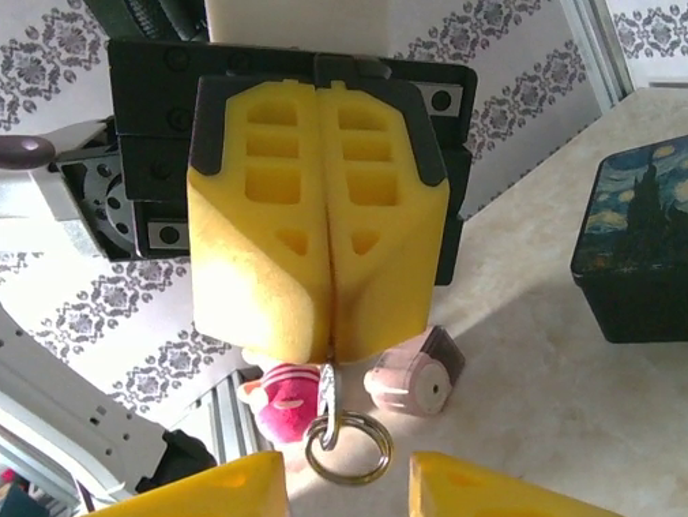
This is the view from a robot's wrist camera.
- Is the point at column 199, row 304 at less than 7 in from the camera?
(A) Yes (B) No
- A
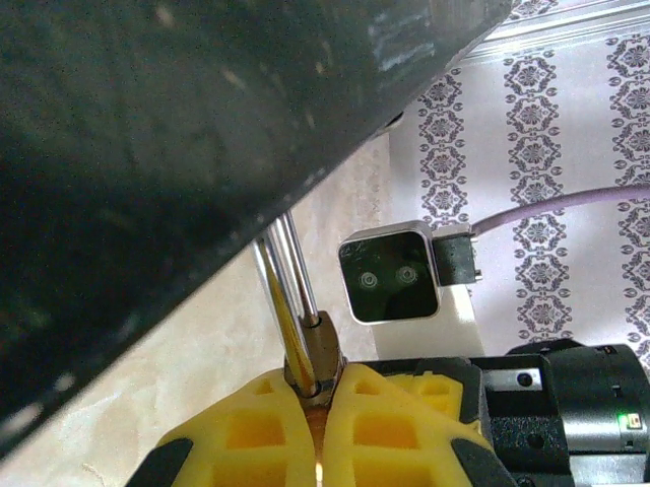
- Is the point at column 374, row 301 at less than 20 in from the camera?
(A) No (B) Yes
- B
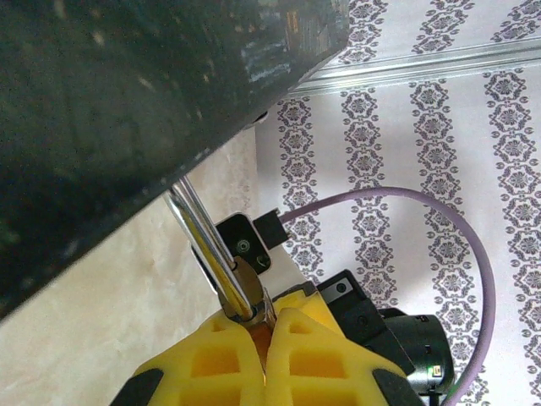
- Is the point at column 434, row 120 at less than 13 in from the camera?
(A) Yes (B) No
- B
